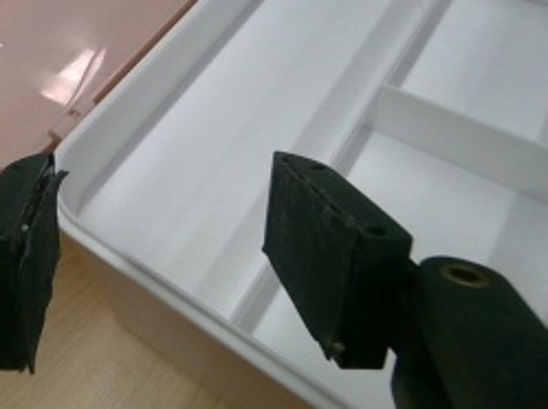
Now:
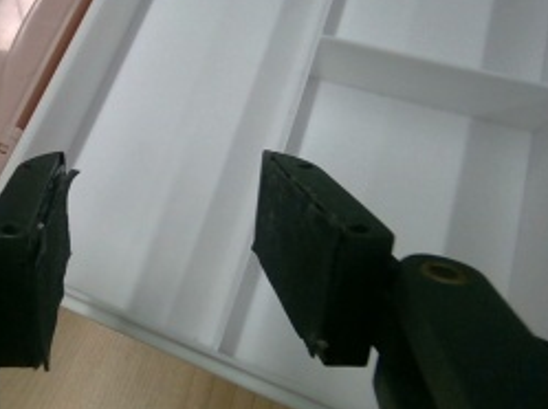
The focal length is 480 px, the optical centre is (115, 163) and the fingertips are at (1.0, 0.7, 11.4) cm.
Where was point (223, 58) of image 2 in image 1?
[285, 95]
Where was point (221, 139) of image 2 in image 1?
[268, 162]
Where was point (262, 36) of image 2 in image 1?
[327, 84]
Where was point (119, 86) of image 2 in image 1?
[182, 104]
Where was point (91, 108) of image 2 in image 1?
[152, 115]
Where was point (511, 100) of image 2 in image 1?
out of view
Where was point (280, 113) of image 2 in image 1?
[329, 149]
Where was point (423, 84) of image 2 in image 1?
[473, 148]
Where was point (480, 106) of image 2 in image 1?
[528, 181]
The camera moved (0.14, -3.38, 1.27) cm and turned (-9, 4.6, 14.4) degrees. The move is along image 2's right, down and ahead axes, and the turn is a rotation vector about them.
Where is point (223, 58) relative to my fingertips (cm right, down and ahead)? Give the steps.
Match in image 1: (285, 95)
Lens distortion: small
Corrected for the turn = (285, 95) rotated by (9, -4.6, -14.4) degrees = (217, -18)
Shift in y = -18 - 58 = -76 px
Pixels from centre = -18 - 163 = -181 px
Depth = (focal length · move down - pixels from centre · move ahead) / shift = (480 · (-3.38) - (-181) · 1.27) / (-76) = (-1622.4 - (-229.87)) / (-76) = -1392.53 / (-76) = 18.3 cm
Right of the camera = (x - centre x) · depth / focal length = (223 - 115) · 18.3 / 480 = 4.1 cm
Down from the camera = (y - centre y) · depth / focal length = (58 - 163) · 18.3 / 480 = -4.0 cm
From the fingertips = (right, down, depth) - fingertips = (4.1, -4.0, 18.3) - (1.0, 0.7, 11.4) = (3.1, -4.7, 6.9) cm
Would the fingertips close on that exact spot? no
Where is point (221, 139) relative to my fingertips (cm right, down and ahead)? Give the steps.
Match in image 1: (268, 162)
Lens distortion: small
Corrected for the turn = (268, 162) rotated by (9, -4.6, -14.4) degrees = (215, 54)
Shift in y = 54 - 139 = -85 px
Pixels from centre = 54 - 163 = -109 px
Depth = (focal length · move down - pixels from centre · move ahead) / shift = (480 · (-3.38) - (-109) · 1.27) / (-85) = (-1622.4 - (-138.43)) / (-85) = -1483.97 / (-85) = 17.5 cm
Right of the camera = (x - centre x) · depth / focal length = (221 - 115) · 17.5 / 480 = 3.9 cm
Down from the camera = (y - centre y) · depth / focal length = (139 - 163) · 17.5 / 480 = -0.9 cm
From the fingertips = (right, down, depth) - fingertips = (3.9, -0.9, 17.5) - (1.0, 0.7, 11.4) = (2.9, -1.6, 6.1) cm
Would the fingertips close on that exact spot? no
